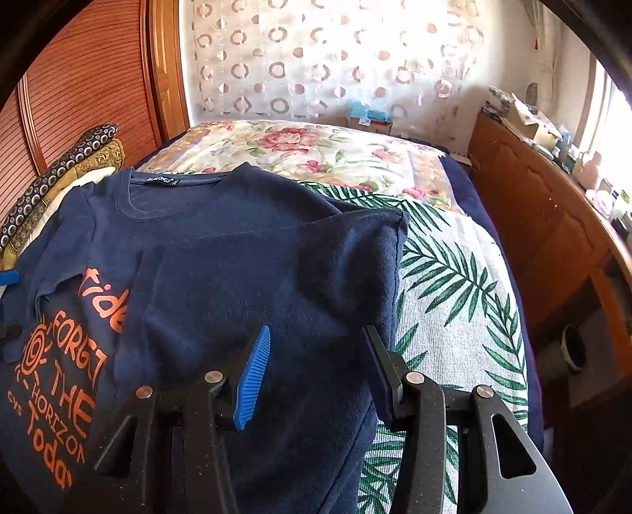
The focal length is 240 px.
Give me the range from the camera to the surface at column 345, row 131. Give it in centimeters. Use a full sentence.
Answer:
In camera coordinates, the surface at column 345, row 131 has a depth of 106.5 cm.
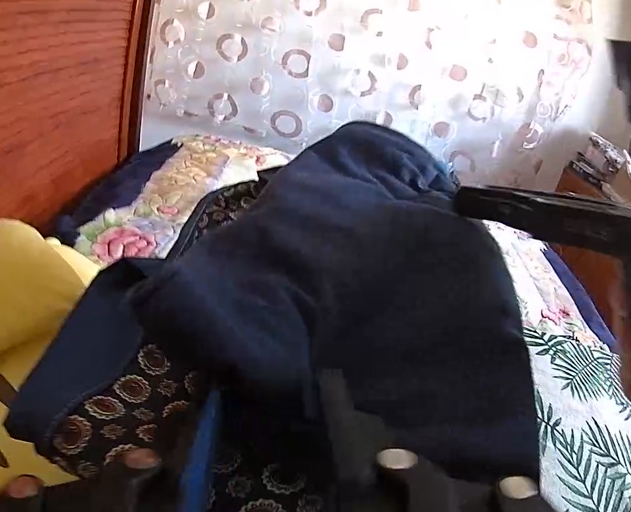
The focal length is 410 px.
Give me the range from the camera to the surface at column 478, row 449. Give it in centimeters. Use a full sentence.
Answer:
In camera coordinates, the surface at column 478, row 449 has a depth of 11.4 cm.
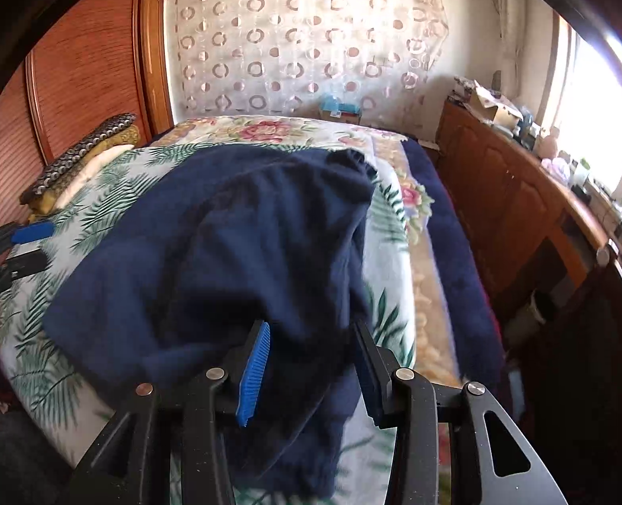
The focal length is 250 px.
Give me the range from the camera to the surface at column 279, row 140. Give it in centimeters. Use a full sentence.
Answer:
In camera coordinates, the surface at column 279, row 140 has a depth of 105.0 cm.
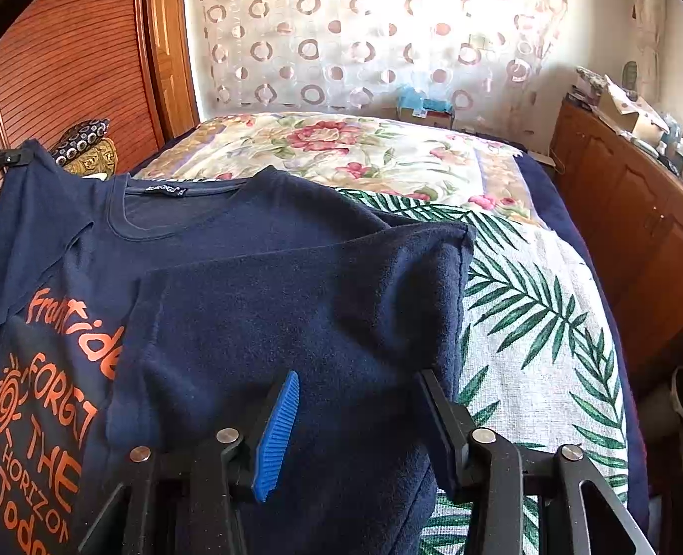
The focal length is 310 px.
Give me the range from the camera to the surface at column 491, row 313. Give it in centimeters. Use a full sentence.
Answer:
In camera coordinates, the surface at column 491, row 313 has a depth of 14.8 cm.
